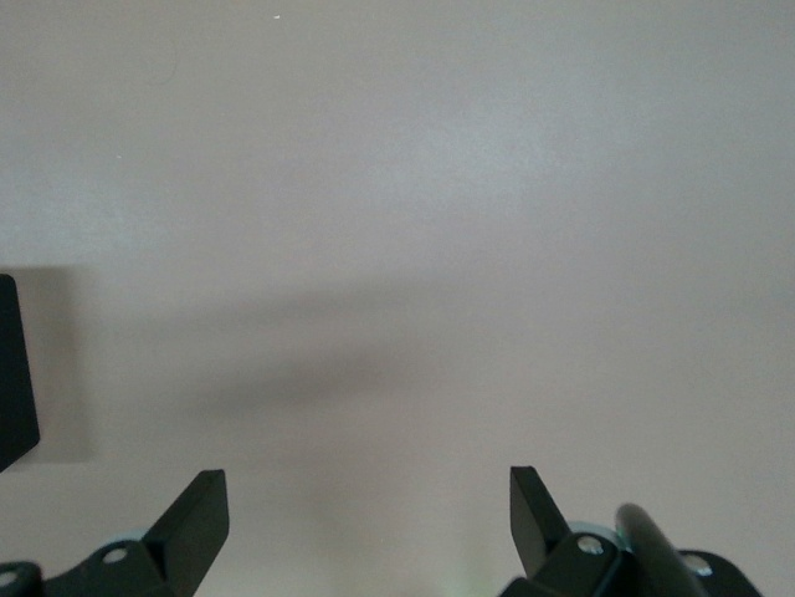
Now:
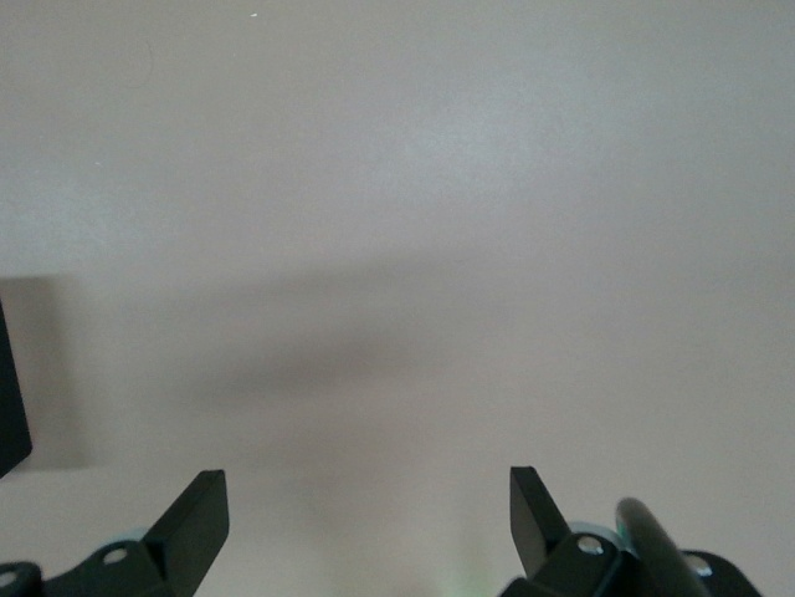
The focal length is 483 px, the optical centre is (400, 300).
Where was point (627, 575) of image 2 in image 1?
on the gripper
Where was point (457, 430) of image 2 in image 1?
[464, 432]
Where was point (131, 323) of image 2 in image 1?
[143, 316]
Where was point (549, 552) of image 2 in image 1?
on the gripper
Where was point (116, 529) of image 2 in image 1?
[116, 527]
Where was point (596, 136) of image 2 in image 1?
[608, 142]
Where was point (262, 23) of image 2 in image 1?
[285, 25]
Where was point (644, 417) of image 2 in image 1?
[652, 423]
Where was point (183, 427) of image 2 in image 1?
[189, 421]
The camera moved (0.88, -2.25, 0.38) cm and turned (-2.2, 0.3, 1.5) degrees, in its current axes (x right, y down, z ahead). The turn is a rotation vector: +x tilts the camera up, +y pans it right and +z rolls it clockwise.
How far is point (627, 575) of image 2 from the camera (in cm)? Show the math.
In image 1: it moves with the camera, so can't triangulate
Estimated depth ≈ 10.1 cm
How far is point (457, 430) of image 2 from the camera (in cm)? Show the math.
In image 1: (464, 432)
Lens distortion: small
With the camera's turn undone = (464, 432) rotated by (2.2, -0.3, -1.5) degrees = (464, 411)
Shift in y = 411 - 430 = -19 px
Pixels from centre = 411 - 300 = 111 px
Depth = (focal length · move down - pixels from centre · move ahead) / shift = (483 · (-2.25) - 111 · 0.38) / (-19) = (-1086.75 - 42.18) / (-19) = -1128.93 / (-19) = 59.4 cm
